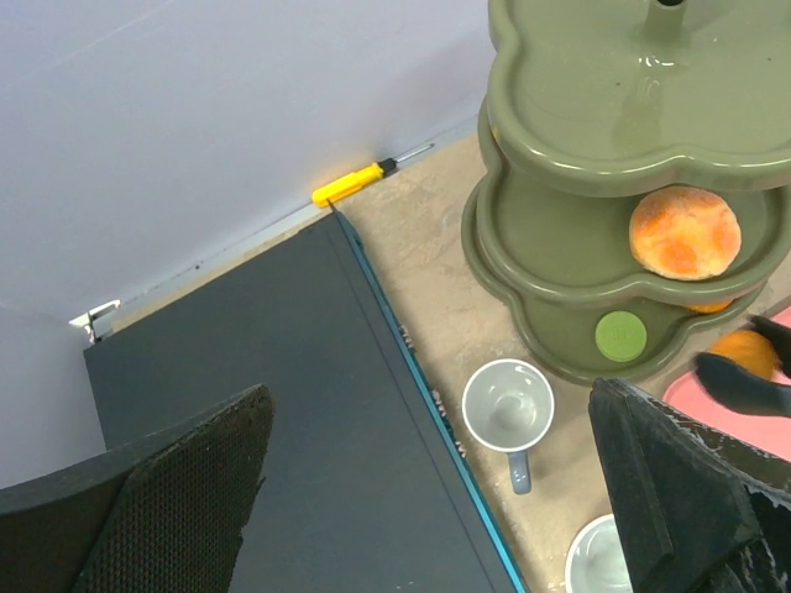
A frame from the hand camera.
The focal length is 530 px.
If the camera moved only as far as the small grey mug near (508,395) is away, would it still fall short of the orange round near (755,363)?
no
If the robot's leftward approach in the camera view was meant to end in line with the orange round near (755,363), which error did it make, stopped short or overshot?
overshot
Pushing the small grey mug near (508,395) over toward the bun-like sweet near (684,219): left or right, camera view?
right
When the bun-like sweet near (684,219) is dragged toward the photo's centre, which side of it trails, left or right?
right
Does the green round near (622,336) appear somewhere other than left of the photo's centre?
yes
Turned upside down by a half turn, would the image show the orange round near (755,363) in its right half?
no
